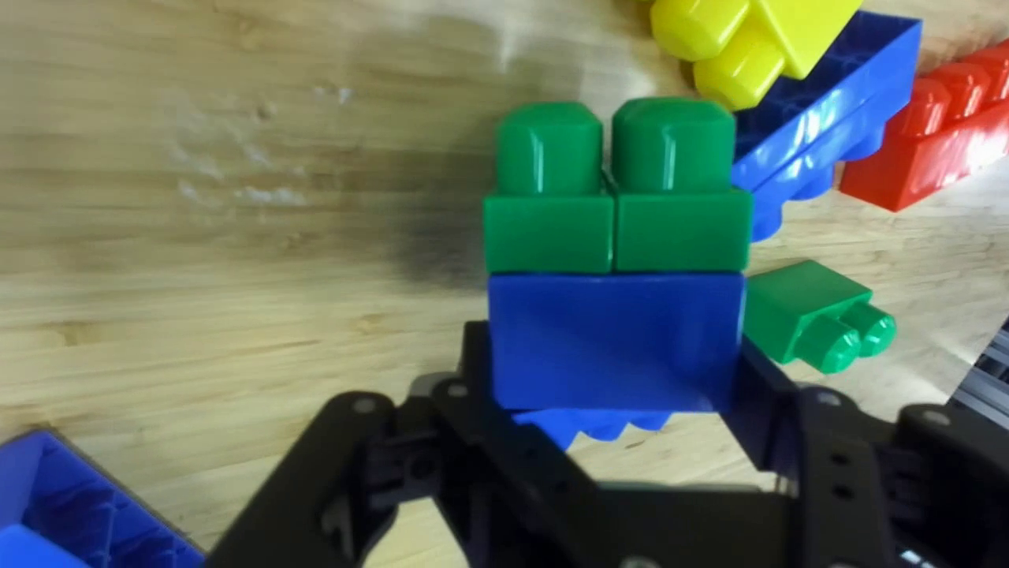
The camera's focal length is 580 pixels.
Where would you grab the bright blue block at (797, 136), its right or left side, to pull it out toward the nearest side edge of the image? Right.
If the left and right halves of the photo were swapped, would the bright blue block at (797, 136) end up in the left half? Yes.
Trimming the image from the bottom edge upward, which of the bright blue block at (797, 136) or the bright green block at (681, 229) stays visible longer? The bright blue block.
